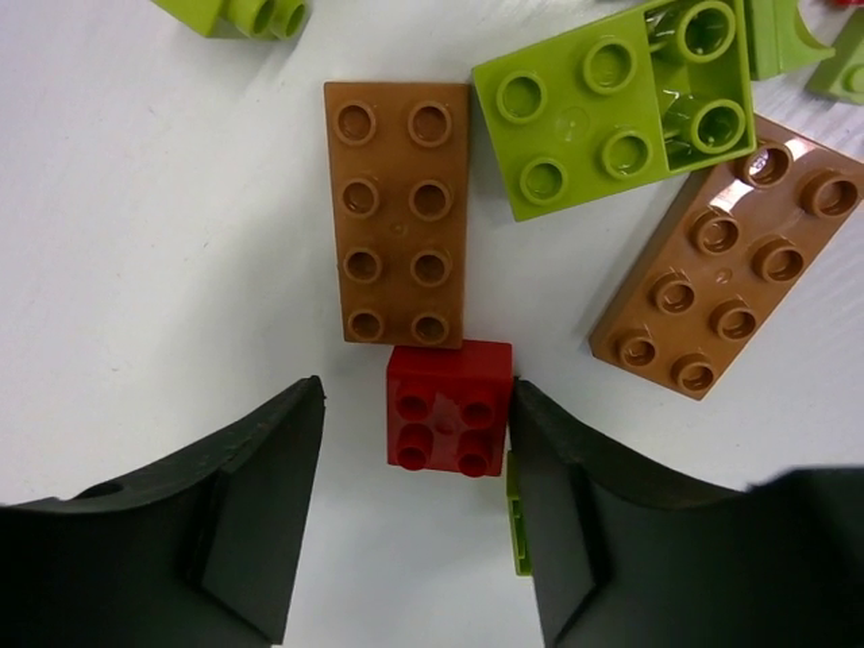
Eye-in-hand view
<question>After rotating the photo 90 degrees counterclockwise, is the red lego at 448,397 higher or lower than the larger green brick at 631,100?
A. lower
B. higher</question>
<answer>A</answer>
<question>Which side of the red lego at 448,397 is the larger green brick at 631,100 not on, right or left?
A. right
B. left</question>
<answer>B</answer>
